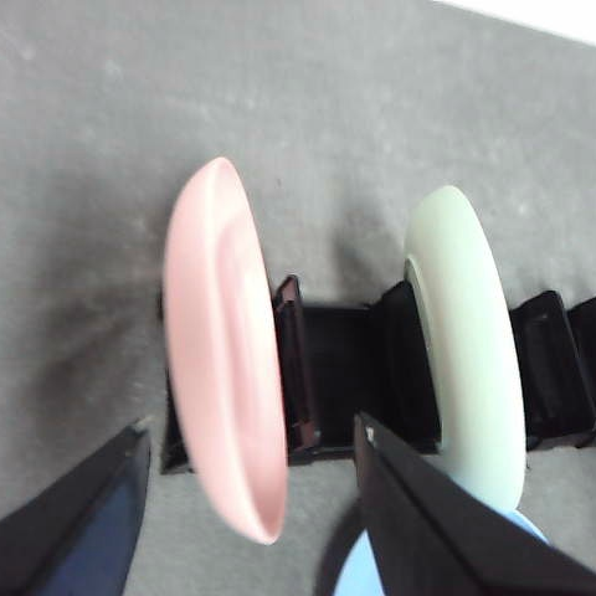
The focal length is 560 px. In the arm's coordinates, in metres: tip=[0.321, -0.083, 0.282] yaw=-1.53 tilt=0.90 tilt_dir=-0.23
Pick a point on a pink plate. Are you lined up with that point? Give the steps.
Pink plate: pixel (217, 309)
Where the gripper would land if it went straight down: (119, 543)
Error right in the image ≈ 0.011 m
Error up in the image ≈ 0.073 m
Image right, in the arm's axes = (cos(yaw), sin(yaw)) = (cos(-1.53), sin(-1.53)) = (0.041, -0.999)
Image up, in the arm's axes = (-sin(yaw), cos(yaw)) = (0.999, 0.041)
Move = error right × image right + error up × image up = 0.011 × (0.041, -0.999) + 0.073 × (0.999, 0.041) = (0.073, -0.008) m
New position = tip + move = (0.321, -0.083) + (0.073, -0.008) = (0.394, -0.091) m
Distance to move = √(0.073² + (-0.008)²) = 0.073 m
Lined up (within 0.02 m)? 0.073 ≥ 0.02, so no
